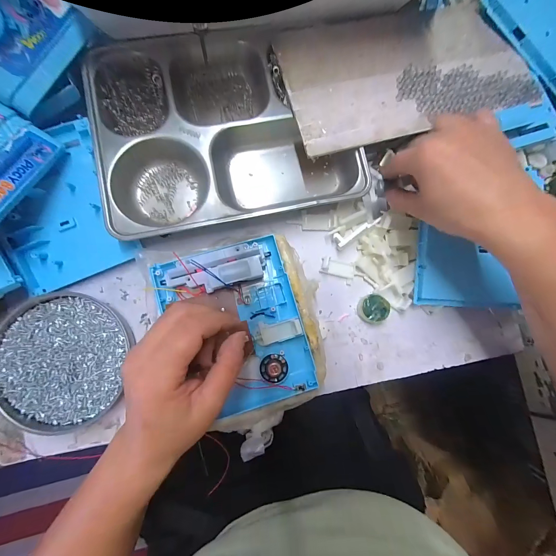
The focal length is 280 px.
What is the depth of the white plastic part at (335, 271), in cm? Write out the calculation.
Edges: (321, 263), (355, 276)
True span ~ 4.4 cm
Span in the image = sqrt((355 - 321)**2 + (276 - 263)**2) = 36 px
Depth = focal length * true span / span in the image = 280 * 4.4 / 36 = 34.2 cm
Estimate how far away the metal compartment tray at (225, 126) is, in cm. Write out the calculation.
Edges: (102, 199), (365, 151)
True span ~ 30.7 cm
Span in the image = sqrt((365 - 102)**2 + (199 - 151)**2) = 267 px
Depth = focal length * true span / span in the image = 280 * 30.7 / 267 = 32.2 cm
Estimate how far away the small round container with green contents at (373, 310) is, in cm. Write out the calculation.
Edges: (356, 308), (390, 308)
True span ~ 3.9 cm
Span in the image = 390 - 356 = 34 px
Depth = focal length * true span / span in the image = 280 * 3.9 / 34 = 32.1 cm
